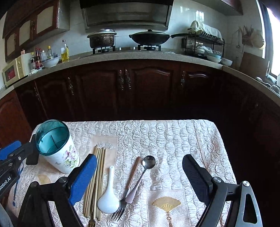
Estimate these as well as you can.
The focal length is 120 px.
How far off is the fork at x=125, y=193 from whoever took this picture?
A) 0.15 m
B) 0.24 m
B
When you look at this photo, can you tell me which of the two, the white soup spoon at x=108, y=197 or the metal spoon at x=146, y=167, is positioned farther away from the camera that took it?
A) the metal spoon
B) the white soup spoon
A
Tell me the distance from the viewpoint to the chopsticks at x=97, y=179.
A) 0.27 m
B) 0.15 m
A
How far is the fork at x=125, y=193 from the metal spoon at x=146, y=167?
A) 0.10 m
B) 0.05 m
C) 0.19 m
D) 0.35 m
A
